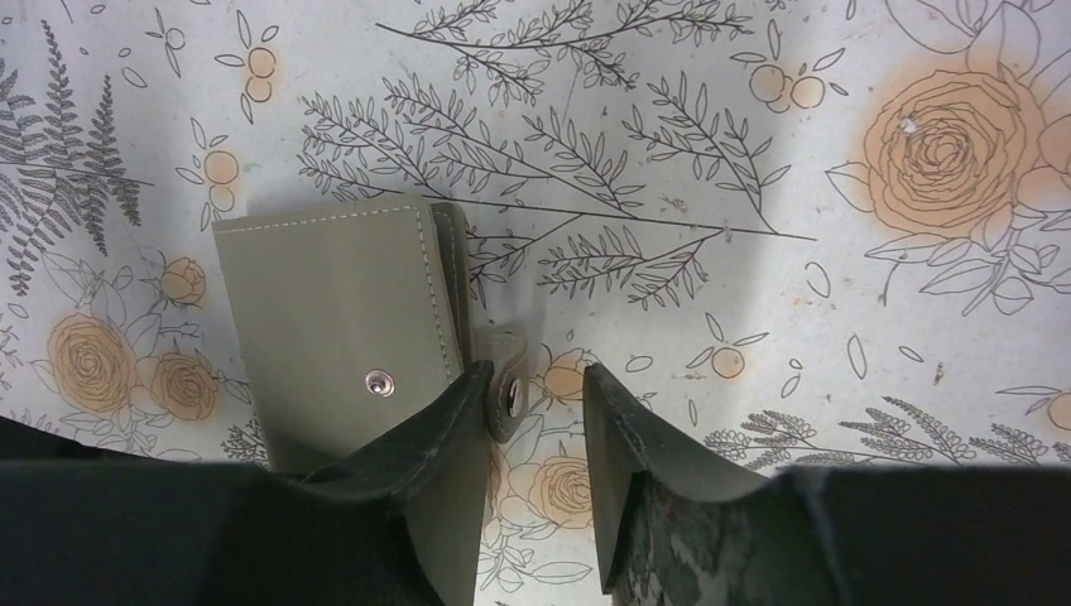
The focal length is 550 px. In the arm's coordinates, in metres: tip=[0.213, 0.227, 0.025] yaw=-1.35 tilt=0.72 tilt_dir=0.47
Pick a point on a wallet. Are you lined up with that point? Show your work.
Wallet: pixel (344, 272)
Where the gripper would land, going straight down: (552, 357)
Gap right in the picture ≈ -0.053 m
Gap up in the picture ≈ 0.028 m
Picture right, in the arm's axes = (cos(yaw), sin(yaw)) = (cos(-1.35), sin(-1.35)) = (0.219, -0.976)
Picture up, in the arm's axes = (-sin(yaw), cos(yaw)) = (0.976, 0.219)
Move = gap right × picture right + gap up × picture up = -0.053 × (0.219, -0.976) + 0.028 × (0.976, 0.219) = (0.016, 0.058) m
New position = tip + move = (0.213, 0.227) + (0.016, 0.058) = (0.229, 0.285) m
Length of the move = √(0.016² + 0.058²) = 0.060 m
Lined up (within 0.02 m)? 0.060 ≥ 0.02, so no
